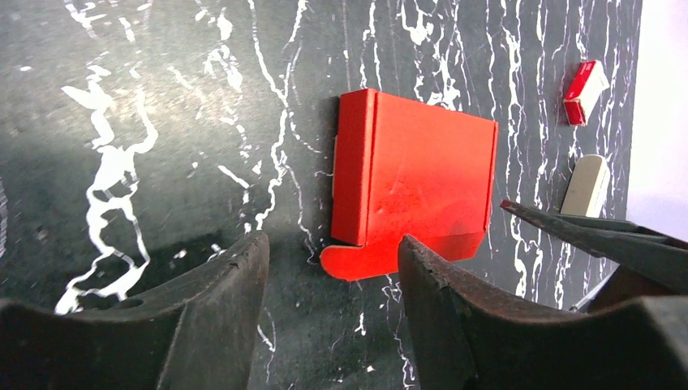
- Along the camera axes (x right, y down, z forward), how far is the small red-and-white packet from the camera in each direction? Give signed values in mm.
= (283, -128, 387)
